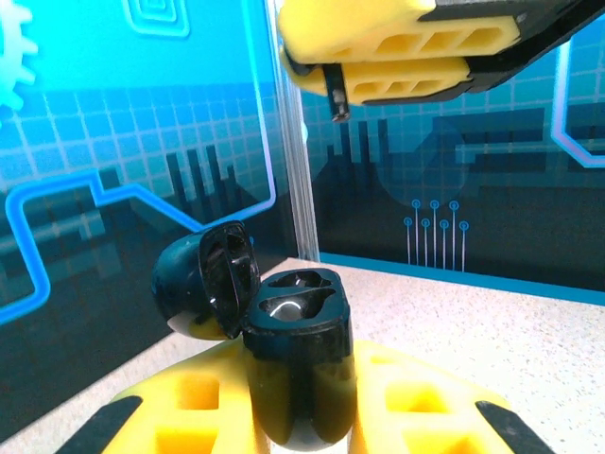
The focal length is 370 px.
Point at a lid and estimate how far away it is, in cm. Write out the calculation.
Position in the image: (206, 274)
Endpoints: (192, 235), (223, 338)
Apparent size = √((223 − 192)² + (338 − 235)²) = 108 px
True size ≈ 2.2 cm
Distance from the camera = focal length × true size / apparent size = 370 × 2.2 / 108 = 7.5 cm
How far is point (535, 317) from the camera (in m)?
0.542
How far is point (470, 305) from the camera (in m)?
0.594
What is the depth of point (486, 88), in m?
0.139
